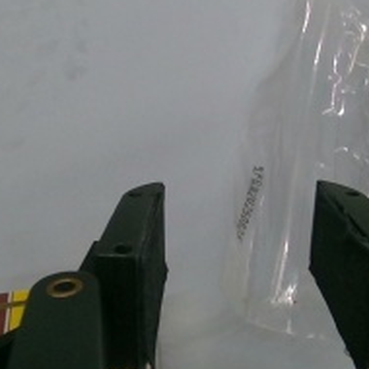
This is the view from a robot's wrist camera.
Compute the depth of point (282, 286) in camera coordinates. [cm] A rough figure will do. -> 16 cm.
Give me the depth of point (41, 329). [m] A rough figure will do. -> 0.06 m.
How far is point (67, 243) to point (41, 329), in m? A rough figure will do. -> 0.13 m.
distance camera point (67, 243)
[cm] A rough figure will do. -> 18 cm.
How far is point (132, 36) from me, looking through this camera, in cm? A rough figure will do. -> 25 cm.
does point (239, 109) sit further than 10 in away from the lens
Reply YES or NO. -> NO.
